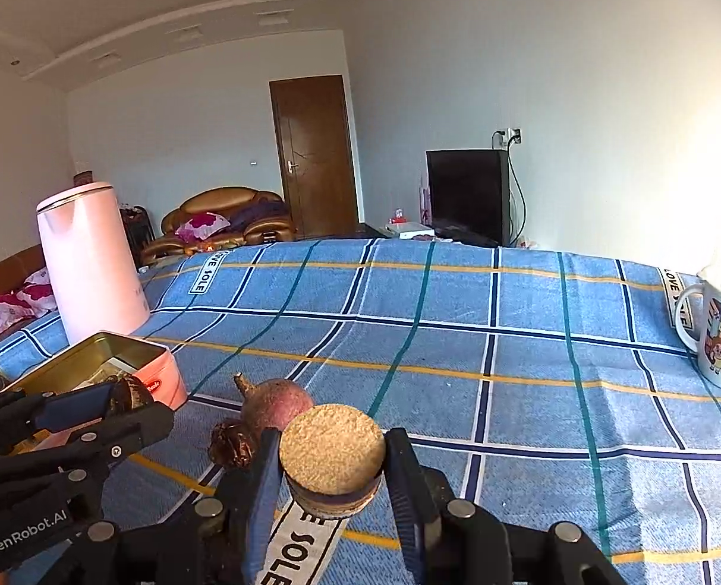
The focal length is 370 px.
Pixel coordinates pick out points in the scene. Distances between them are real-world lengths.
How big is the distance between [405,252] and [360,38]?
13.034ft

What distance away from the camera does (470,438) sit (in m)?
0.215

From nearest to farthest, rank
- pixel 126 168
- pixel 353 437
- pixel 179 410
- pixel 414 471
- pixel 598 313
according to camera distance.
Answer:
pixel 414 471, pixel 353 437, pixel 179 410, pixel 598 313, pixel 126 168

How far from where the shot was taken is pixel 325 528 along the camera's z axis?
6.28 inches

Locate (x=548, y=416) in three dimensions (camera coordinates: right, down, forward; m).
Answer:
(0.135, 0.082, 0.224)

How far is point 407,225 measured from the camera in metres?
2.426

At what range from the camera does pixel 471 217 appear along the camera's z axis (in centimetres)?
180.3

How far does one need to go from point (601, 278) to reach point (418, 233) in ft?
6.270

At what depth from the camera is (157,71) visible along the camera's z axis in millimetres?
3356

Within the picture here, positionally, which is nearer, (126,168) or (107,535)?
(107,535)

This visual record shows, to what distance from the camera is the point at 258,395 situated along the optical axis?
0.685 ft

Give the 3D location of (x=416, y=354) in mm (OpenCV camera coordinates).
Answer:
(50, 54, 317)

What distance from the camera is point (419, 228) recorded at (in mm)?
2309

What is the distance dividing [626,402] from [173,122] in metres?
4.705

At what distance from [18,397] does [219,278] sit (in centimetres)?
37.7

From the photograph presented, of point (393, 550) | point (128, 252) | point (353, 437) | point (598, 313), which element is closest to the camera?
point (353, 437)

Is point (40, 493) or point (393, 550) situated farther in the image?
point (393, 550)

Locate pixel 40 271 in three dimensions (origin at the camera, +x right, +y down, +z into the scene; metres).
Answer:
(-2.603, -0.295, 2.153)

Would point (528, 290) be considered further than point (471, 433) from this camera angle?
Yes

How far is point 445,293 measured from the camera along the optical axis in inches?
15.32

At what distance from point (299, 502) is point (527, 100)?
178.3 centimetres

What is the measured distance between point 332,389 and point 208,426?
0.333 ft

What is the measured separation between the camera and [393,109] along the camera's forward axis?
2.993 m
